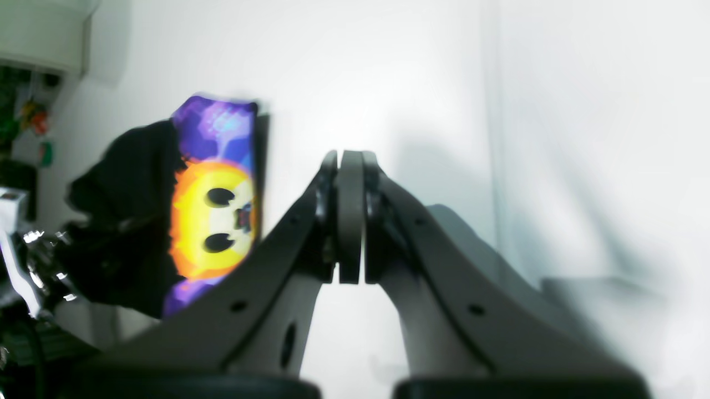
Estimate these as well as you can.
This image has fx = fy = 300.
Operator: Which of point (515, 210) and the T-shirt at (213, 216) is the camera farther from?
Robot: the T-shirt at (213, 216)
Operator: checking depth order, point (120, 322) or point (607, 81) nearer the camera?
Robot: point (607, 81)
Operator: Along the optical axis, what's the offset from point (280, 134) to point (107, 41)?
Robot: 21.2 cm
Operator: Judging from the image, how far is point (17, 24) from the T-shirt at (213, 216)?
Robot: 53.6 cm
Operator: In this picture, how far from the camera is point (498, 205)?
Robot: 16.5 cm
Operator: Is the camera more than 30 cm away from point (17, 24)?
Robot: yep
